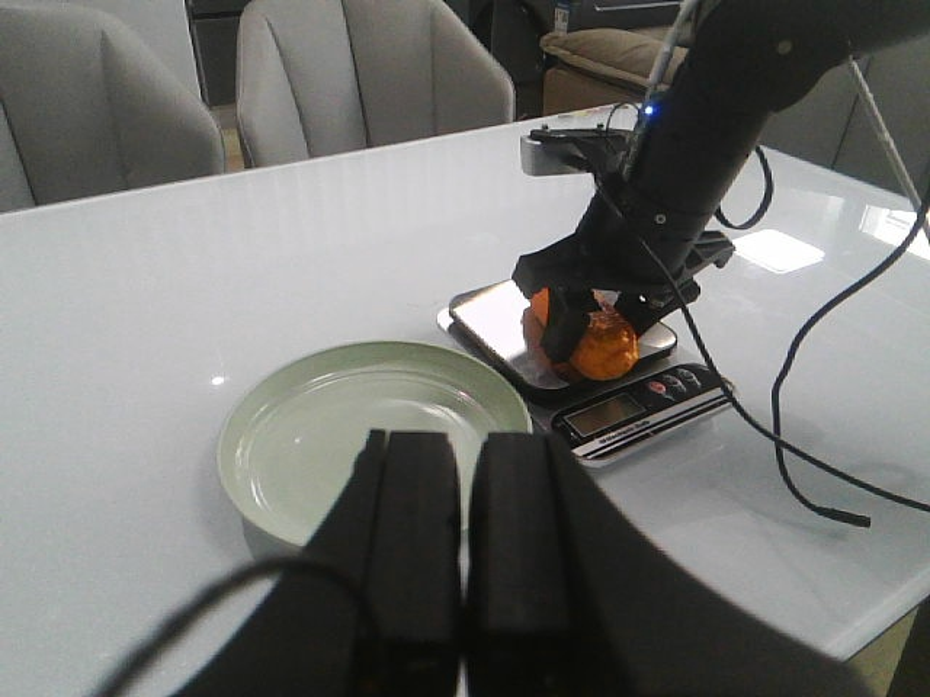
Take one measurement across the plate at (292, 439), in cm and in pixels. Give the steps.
Actual size ≈ 19.5 cm
Edges: (219, 461), (528, 414)
Size in the image = √((528 − 219)² + (461 − 414)²) = 313 px
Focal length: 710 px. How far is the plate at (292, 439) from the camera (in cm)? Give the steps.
Distance = focal length × actual size ÷ size in the image = 710 × 19.5 ÷ 313 = 44.2 cm
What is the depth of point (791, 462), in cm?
47.9
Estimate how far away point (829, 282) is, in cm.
68.7
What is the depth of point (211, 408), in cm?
52.0
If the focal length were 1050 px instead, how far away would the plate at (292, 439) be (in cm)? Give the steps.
Distance = focal length × actual size ÷ size in the image = 1050 × 19.5 ÷ 313 = 65.4 cm
